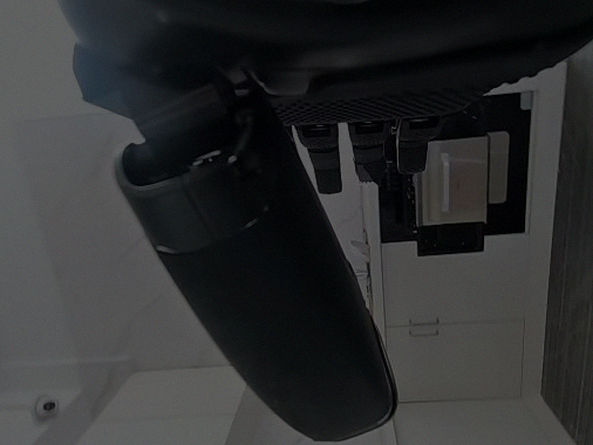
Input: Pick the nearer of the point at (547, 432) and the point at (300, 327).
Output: Of the two, the point at (547, 432) and the point at (300, 327), the one nearest the camera is the point at (300, 327).
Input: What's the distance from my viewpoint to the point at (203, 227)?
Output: Judging by eye, the point at (203, 227) is 2.9 inches from the camera.
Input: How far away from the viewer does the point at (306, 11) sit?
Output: The range from the camera to the point at (306, 11) is 1.9 inches.
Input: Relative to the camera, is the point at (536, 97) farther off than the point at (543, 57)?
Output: Yes
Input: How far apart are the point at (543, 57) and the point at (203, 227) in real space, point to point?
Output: The point at (203, 227) lies at a distance from the point at (543, 57) of about 2.9 inches.
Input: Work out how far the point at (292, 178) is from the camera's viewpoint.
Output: The depth at the point at (292, 178) is 3.1 inches.
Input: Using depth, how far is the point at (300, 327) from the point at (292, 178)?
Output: Between the point at (300, 327) and the point at (292, 178), the distance is 1.5 inches.
